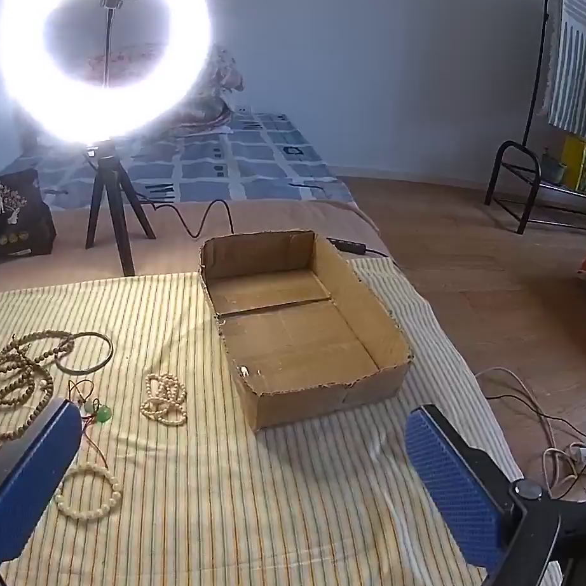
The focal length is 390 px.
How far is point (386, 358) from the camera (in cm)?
39.4
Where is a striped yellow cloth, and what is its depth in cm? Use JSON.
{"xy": [294, 547], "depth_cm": 25.7}
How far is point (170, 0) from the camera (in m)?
0.386
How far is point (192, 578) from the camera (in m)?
0.235
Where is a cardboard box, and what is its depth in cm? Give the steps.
Position in the image: (312, 344)
Edges: (224, 342), (373, 294)
Span in pixels = sqrt((373 - 224)^2 + (342 - 294)^2) = 157 px
Physical span: about 17.9 cm
Distance from the camera = focal length * physical span / span in pixels = 390 * 17.9 / 157 = 44.5 cm
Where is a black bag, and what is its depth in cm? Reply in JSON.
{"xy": [1, 215], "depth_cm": 54.7}
